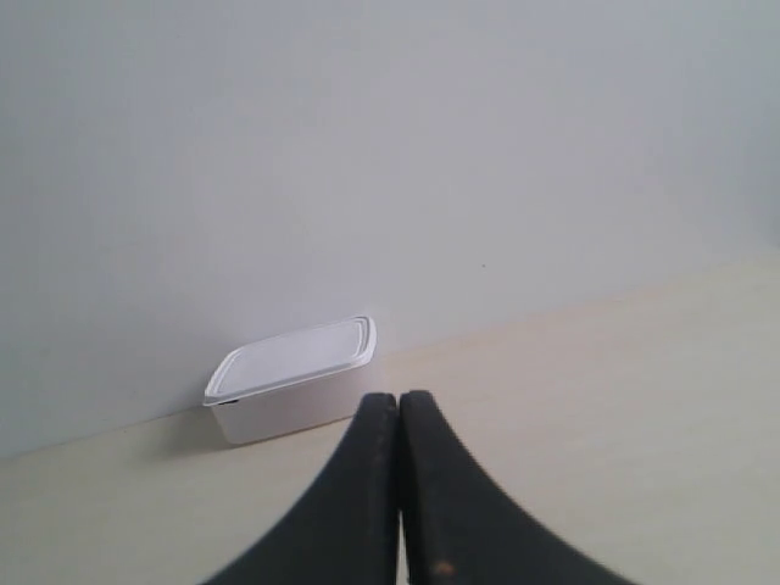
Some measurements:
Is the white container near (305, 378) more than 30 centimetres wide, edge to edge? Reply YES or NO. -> NO
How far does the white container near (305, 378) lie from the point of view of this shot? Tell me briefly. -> The distance between the lens and the white container near (305, 378) is 608 millimetres.
